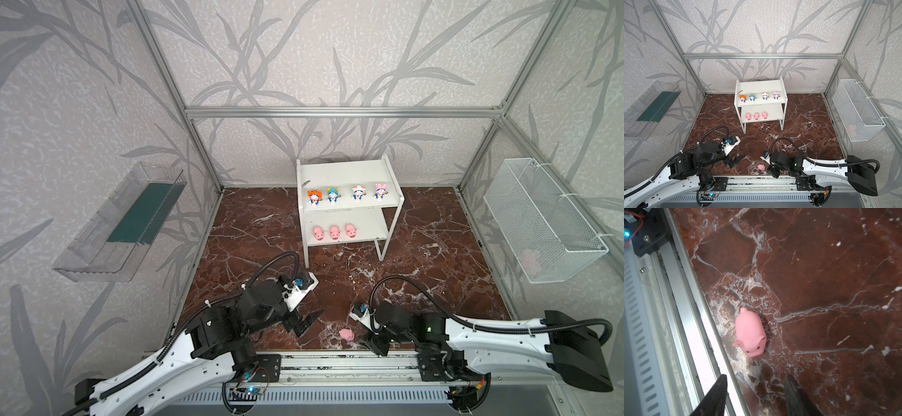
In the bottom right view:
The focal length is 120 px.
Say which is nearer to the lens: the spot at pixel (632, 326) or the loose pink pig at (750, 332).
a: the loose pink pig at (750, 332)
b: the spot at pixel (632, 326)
a
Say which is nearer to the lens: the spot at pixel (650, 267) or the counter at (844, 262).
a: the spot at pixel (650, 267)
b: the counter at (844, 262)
b
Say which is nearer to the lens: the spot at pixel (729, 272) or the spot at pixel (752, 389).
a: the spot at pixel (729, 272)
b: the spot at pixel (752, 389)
b
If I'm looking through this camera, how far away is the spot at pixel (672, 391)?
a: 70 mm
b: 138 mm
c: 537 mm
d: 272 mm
b
